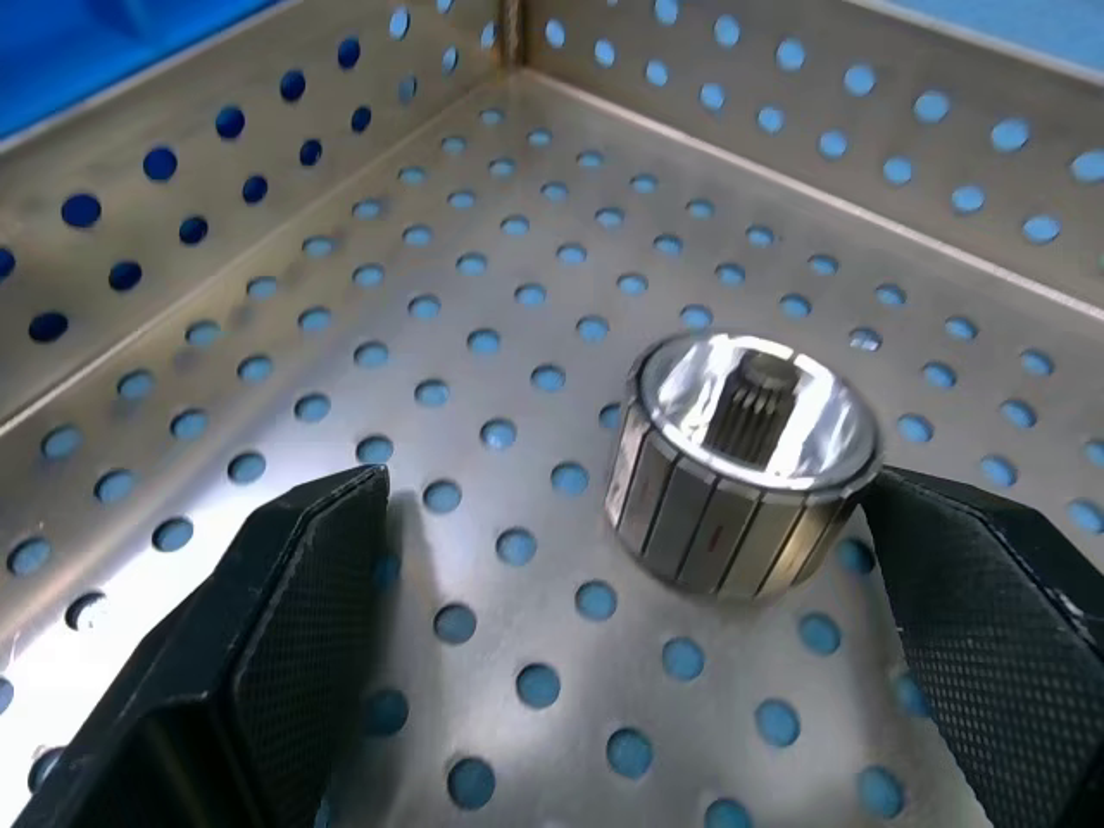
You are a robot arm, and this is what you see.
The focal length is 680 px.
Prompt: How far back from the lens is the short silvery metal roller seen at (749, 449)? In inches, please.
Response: 3.5 in.

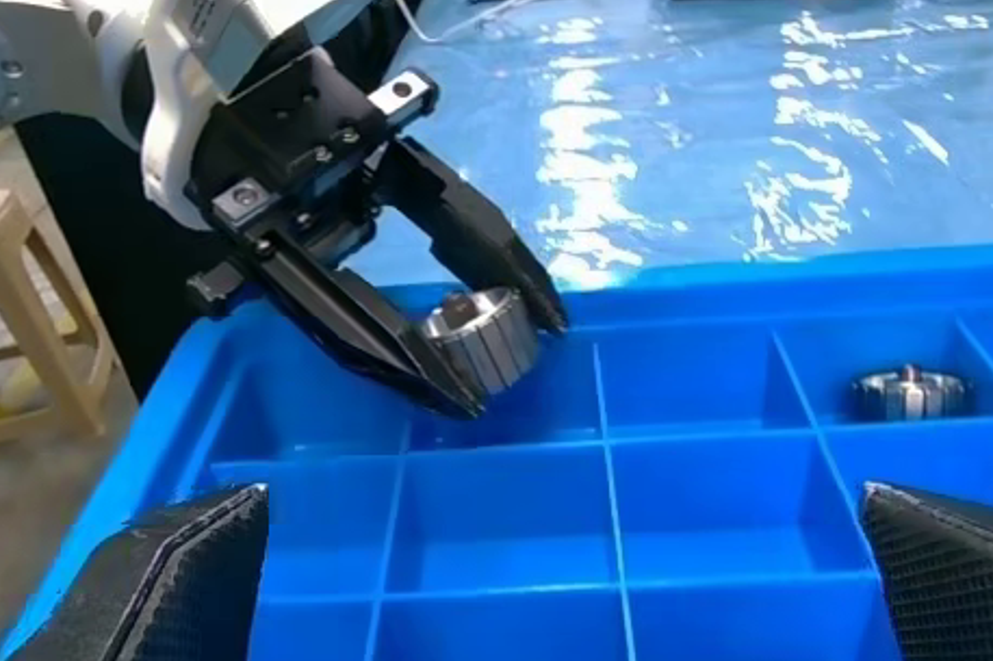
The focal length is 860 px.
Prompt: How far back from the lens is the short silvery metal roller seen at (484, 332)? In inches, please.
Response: 8.8 in.

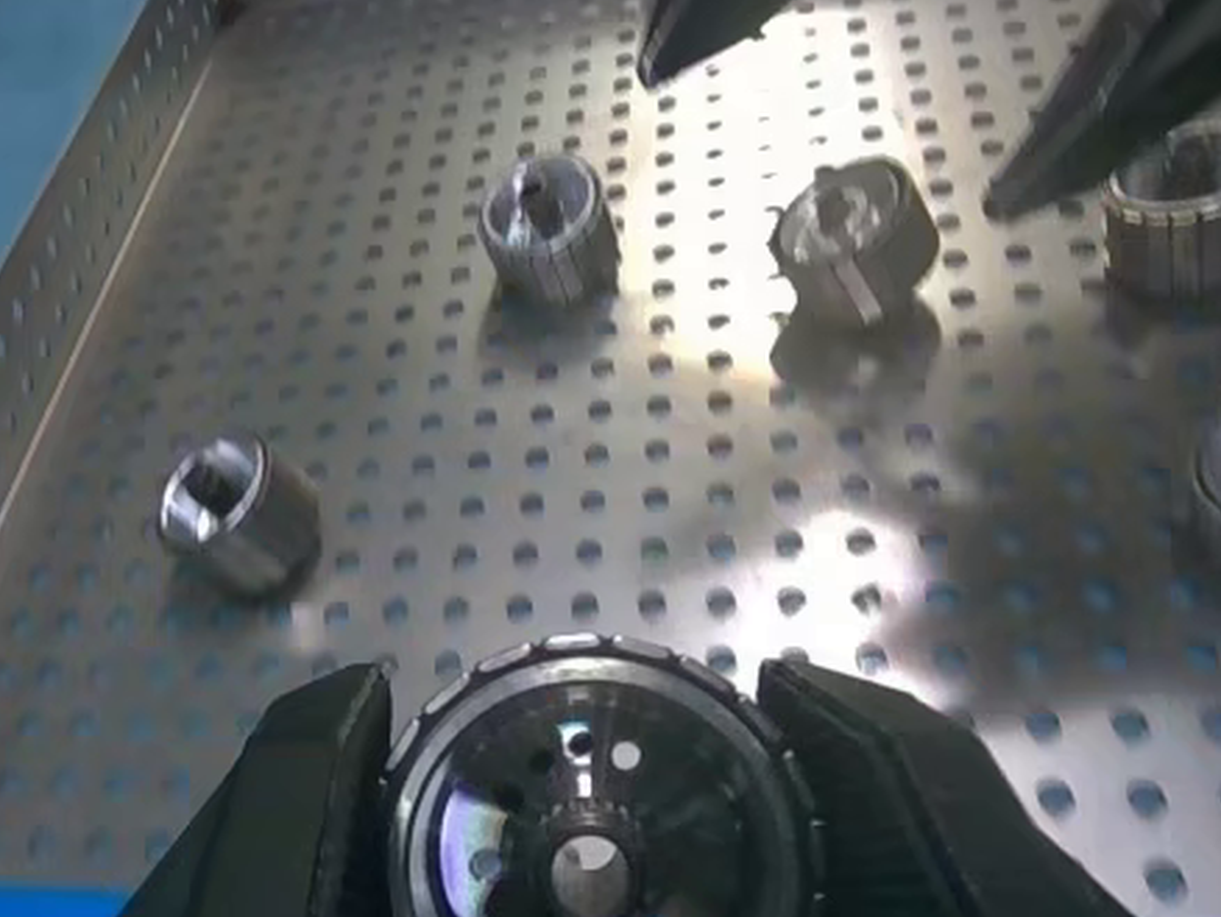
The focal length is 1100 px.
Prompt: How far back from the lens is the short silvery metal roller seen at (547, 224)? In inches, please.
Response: 11.4 in.

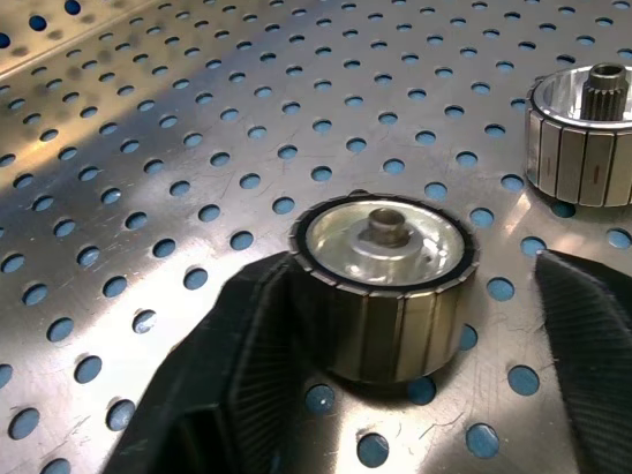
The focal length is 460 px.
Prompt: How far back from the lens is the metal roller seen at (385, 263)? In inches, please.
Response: 3.4 in.

